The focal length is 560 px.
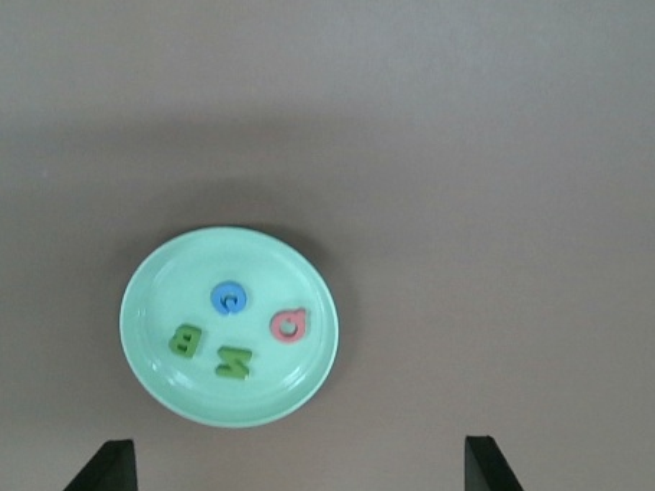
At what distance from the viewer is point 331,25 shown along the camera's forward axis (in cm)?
45.9

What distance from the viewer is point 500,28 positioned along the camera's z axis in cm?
45.9

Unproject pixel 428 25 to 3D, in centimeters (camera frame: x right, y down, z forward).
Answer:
(8.4, -18.3, 45.9)

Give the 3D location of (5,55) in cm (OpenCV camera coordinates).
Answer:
(-27.1, -16.0, 46.8)

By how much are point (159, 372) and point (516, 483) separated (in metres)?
0.464

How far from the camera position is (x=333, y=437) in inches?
22.51

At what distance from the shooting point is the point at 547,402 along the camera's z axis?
0.559m

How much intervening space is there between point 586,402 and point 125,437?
0.472 meters

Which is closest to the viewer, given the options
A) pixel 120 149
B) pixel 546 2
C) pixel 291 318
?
pixel 546 2

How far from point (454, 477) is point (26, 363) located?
450 mm

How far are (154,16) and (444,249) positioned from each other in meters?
0.320

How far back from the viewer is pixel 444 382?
553 mm

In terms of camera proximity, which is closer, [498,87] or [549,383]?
[498,87]

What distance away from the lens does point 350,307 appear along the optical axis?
1.740ft

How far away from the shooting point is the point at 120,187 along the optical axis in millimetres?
499

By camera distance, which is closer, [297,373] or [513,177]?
[513,177]

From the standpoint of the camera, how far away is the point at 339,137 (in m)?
0.486

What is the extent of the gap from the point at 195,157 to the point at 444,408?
34.4cm

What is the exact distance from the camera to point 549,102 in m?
0.476

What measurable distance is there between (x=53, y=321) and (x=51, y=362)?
0.044m

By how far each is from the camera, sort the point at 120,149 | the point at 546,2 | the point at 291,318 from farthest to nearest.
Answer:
the point at 291,318 → the point at 120,149 → the point at 546,2

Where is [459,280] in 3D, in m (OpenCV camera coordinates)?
(0.125, 0.032, 0.522)
